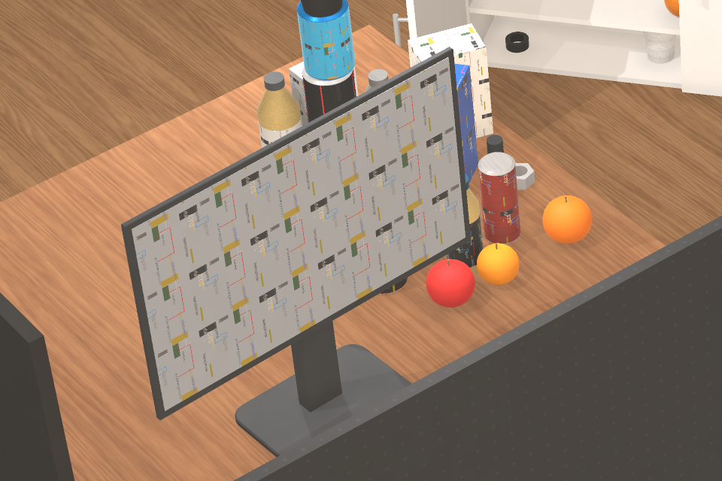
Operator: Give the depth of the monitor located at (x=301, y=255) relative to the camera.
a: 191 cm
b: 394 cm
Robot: b
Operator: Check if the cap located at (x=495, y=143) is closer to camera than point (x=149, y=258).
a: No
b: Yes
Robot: a
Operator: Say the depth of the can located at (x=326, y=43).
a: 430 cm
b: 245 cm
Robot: a
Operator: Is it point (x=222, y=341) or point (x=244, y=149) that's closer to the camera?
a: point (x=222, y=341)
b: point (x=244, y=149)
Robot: a
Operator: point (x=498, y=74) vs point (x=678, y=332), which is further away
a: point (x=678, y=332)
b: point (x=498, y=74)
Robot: b
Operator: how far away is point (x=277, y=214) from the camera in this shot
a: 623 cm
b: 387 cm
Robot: b
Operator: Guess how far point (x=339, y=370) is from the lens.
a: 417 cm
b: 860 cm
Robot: a
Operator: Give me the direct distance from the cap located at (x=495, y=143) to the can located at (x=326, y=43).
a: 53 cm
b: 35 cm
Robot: b
